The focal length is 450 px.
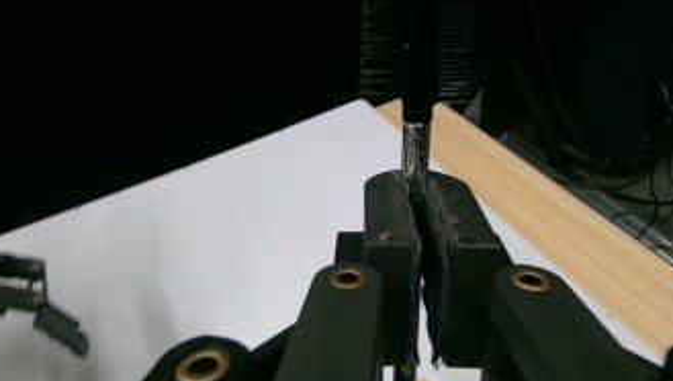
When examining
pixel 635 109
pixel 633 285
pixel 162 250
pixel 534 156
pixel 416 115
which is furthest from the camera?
pixel 534 156

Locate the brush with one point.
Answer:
[416, 33]

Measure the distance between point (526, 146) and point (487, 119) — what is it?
158mm

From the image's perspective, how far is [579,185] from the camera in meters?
1.302

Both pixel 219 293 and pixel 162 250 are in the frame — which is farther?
pixel 162 250

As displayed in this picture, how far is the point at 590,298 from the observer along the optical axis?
1.146 ft

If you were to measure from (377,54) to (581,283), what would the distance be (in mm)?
366

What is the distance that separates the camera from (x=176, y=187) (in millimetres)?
534

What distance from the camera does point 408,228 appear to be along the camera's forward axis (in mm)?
82

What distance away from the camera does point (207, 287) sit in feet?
1.375

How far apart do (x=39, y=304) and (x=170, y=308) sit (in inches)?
4.84

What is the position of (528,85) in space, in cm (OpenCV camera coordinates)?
(57.6, -31.6, 128.0)

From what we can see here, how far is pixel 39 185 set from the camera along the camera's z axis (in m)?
0.755

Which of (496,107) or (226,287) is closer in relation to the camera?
(226,287)

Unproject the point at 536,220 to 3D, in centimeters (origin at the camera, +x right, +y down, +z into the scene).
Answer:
(20.4, 3.0, 44.0)

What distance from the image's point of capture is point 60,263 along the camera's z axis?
0.473 metres

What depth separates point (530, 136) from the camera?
1403 millimetres

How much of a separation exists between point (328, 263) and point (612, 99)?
3.750 feet
